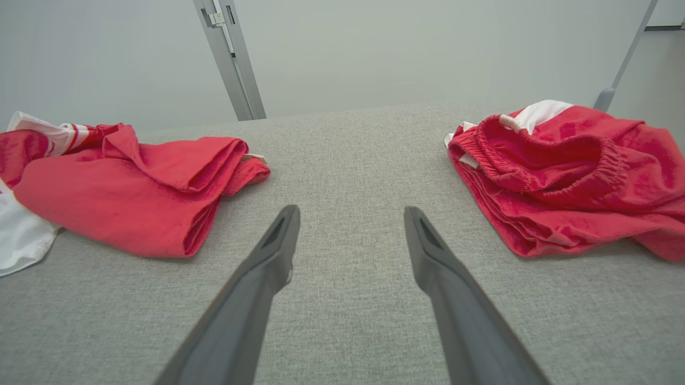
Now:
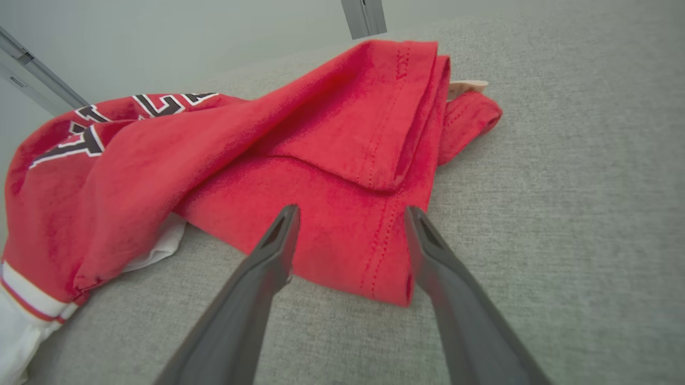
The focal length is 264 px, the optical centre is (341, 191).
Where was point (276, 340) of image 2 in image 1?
[109, 296]
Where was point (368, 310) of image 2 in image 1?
[171, 270]
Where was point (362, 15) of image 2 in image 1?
[246, 104]
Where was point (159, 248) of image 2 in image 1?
[28, 258]
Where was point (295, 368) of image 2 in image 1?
[119, 307]
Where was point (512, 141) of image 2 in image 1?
[276, 183]
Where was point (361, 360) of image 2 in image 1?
[160, 294]
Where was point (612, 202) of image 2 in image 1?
[307, 208]
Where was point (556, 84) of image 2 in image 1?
[310, 156]
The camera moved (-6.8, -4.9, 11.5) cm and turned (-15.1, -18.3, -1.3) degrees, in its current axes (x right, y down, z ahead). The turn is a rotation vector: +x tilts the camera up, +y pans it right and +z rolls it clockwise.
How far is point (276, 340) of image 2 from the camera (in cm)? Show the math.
Same point in image 1: (109, 296)
Lens distortion: too large to triangulate
Estimated depth: about 11.3 cm
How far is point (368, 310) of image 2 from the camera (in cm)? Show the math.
Same point in image 1: (171, 270)
Lens distortion: small
With the camera's turn undone = (171, 270) rotated by (15.1, 18.3, 1.3) degrees = (276, 190)
Parallax in y = 190 - 310 = -120 px
Pixels from centre = 190 - 191 = -1 px
Depth = (focal length * move down - pixels from centre * move ahead) / parallax = (264 * (-4.9) - (-1) * 11.5) / (-120) = (-1293.6 - (-11.5)) / (-120) = -1282.1 / (-120) = 10.7 cm
